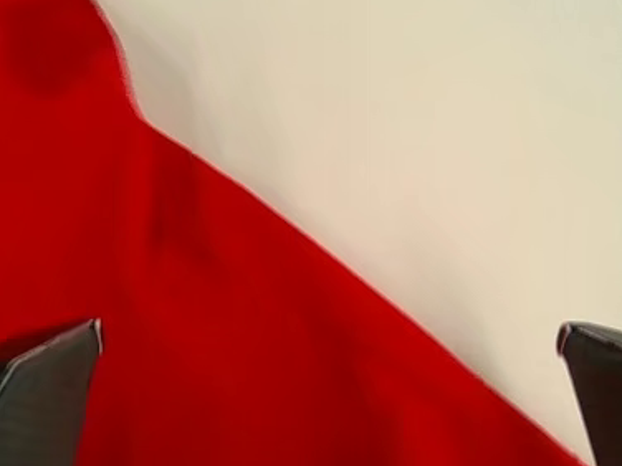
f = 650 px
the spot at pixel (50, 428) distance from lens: 7.8 cm
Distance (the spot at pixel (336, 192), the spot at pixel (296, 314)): 4.0 cm
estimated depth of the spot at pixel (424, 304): 14.3 cm
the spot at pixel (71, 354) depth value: 8.7 cm
